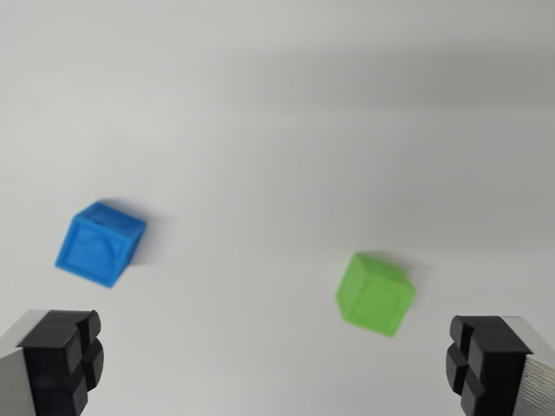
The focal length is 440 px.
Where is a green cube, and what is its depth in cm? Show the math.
Position in the image: (375, 296)
Edges: (342, 281), (407, 309)
Span in the image = sqrt((407 - 342)^2 + (309 - 281)^2) = 71 px
Physical span ≈ 7.0 cm
Depth = focal length * physical span / span in the image = 440 * 7.0 / 71 = 43.4 cm
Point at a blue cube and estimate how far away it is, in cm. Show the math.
Position in the image: (102, 237)
Edges: (85, 278), (115, 209)
Span in the image = sqrt((115 - 85)^2 + (278 - 209)^2) = 75 px
Physical span ≈ 7.0 cm
Depth = focal length * physical span / span in the image = 440 * 7.0 / 75 = 41.1 cm
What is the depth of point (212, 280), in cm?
46.5
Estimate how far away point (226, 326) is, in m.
0.480
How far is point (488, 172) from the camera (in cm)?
44.6
